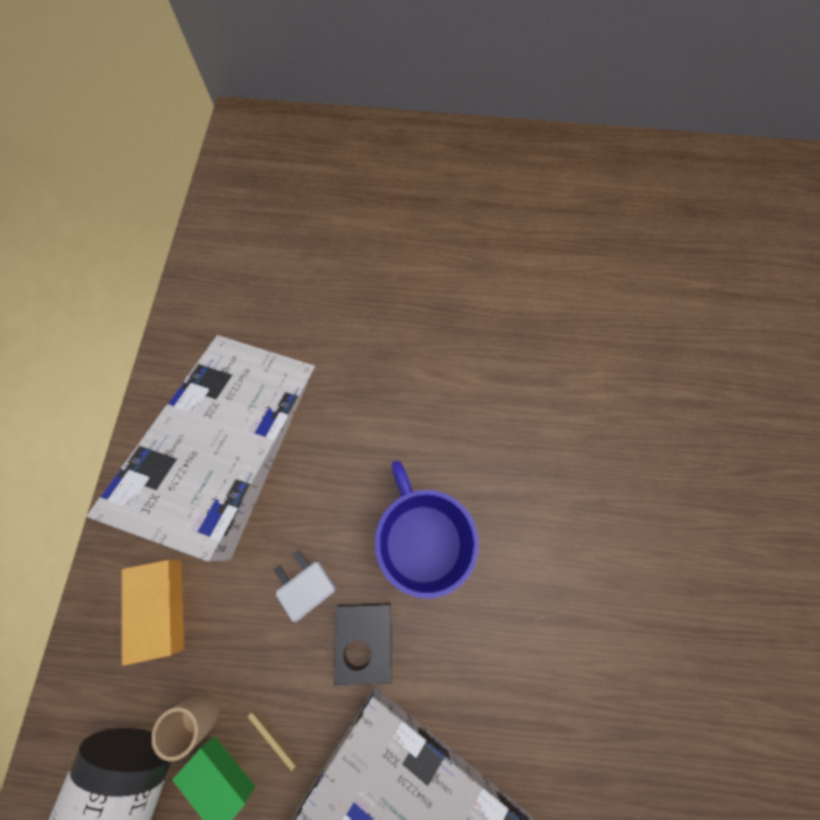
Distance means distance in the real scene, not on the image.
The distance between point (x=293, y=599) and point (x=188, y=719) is 13 cm.
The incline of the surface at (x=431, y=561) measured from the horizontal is 0 degrees.
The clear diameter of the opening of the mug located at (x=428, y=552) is 8 cm.
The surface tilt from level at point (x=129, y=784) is 39 degrees.
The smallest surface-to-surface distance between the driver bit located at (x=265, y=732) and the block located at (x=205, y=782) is 3 cm.
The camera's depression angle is 72 degrees.
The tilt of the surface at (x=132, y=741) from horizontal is 90 degrees.
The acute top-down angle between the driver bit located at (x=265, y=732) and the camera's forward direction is 48 degrees.
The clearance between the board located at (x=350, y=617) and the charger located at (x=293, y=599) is 1 cm.
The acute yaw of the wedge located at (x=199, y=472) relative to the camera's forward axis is 17 degrees.
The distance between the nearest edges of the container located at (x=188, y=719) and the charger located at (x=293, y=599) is 9 cm.
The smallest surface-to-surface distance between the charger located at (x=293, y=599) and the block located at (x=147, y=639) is 9 cm.
